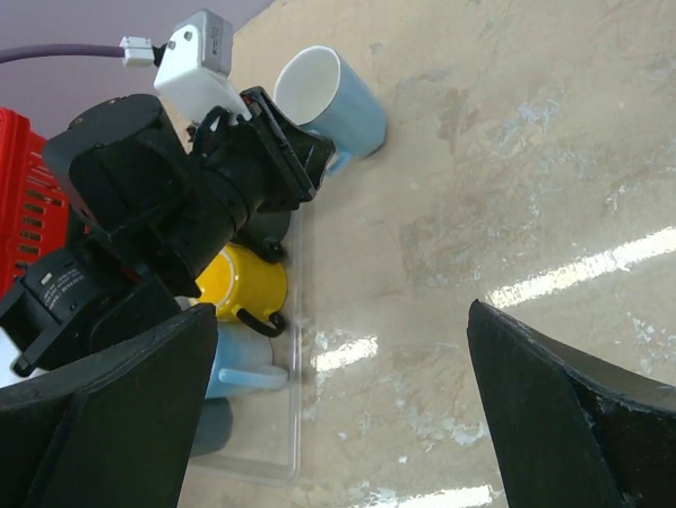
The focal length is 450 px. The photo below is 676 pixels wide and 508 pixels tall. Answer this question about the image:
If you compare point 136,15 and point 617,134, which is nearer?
point 617,134

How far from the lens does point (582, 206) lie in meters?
0.39

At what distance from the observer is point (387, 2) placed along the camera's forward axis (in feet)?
1.79

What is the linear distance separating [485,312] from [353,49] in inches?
20.04

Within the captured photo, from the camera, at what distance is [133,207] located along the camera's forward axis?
0.25m

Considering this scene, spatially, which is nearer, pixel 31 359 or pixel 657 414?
pixel 657 414

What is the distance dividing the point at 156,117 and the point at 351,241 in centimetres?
29.3

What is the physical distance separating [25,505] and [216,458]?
21.33 inches

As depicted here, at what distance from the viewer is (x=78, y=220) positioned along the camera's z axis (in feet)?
0.91

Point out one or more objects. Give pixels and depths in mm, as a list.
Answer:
- yellow mug (240, 282): 474 mm

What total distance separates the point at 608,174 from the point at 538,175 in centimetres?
5.8

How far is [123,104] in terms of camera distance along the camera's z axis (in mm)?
255

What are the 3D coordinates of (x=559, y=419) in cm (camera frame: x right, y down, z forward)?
(4.3, 3.2, 8.4)

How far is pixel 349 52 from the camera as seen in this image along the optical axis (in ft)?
1.84

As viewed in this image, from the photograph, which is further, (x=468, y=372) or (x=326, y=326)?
(x=326, y=326)

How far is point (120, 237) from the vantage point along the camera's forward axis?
0.25 m

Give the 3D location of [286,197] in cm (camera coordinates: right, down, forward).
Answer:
(-4.2, -4.6, 36.9)

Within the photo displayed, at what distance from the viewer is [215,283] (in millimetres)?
485
